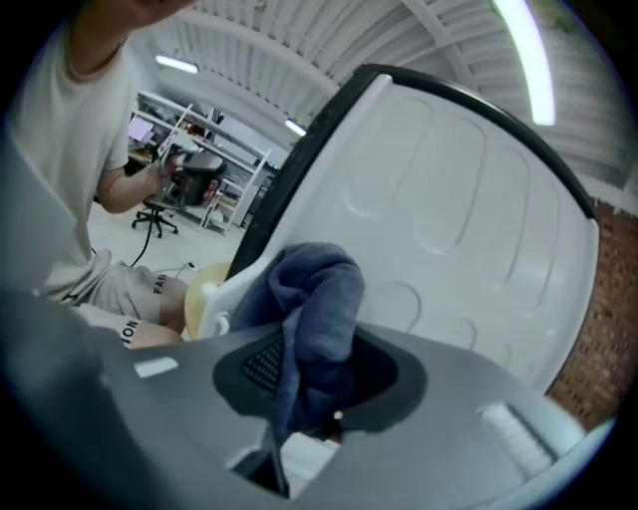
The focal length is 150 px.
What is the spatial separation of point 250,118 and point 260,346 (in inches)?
167.87

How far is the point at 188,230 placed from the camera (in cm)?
200.9

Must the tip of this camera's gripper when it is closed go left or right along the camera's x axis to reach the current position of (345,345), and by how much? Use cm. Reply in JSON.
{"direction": "right", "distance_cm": 2.3}

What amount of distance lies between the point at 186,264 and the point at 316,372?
1.94 meters

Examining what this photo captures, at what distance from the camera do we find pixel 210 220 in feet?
8.49

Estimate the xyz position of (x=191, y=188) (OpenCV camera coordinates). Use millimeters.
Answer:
(-251, -118, 228)

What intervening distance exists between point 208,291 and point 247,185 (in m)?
3.17

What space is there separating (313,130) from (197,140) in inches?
143.24

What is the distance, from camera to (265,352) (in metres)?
0.07

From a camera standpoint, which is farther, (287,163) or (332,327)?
(287,163)

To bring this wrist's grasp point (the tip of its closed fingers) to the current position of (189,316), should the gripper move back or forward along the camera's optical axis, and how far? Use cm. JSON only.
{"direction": "forward", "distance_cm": 11.6}

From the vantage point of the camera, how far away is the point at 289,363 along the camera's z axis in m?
0.08

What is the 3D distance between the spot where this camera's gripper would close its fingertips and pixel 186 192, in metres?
0.33

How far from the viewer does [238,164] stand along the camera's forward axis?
8.650ft

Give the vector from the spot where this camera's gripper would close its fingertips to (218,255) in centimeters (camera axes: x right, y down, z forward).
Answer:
(-150.1, 4.6, 187.0)

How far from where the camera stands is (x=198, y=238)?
2.02 metres

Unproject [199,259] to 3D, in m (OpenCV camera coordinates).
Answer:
(-1.521, 0.134, 1.591)

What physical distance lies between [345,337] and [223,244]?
9.523ft

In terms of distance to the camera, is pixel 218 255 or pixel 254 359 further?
pixel 218 255

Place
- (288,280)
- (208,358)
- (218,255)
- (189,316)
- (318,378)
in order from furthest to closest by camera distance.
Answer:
(218,255)
(189,316)
(288,280)
(318,378)
(208,358)

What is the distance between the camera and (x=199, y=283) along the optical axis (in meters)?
0.32

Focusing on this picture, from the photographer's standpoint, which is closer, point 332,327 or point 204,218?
point 332,327

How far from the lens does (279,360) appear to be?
0.280ft

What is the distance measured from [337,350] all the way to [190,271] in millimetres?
1850

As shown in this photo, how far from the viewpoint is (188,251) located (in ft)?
5.11

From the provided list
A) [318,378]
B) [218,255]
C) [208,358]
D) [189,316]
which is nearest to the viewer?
[208,358]

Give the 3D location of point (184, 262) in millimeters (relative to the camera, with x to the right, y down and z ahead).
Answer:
(-1528, 154, 1346)
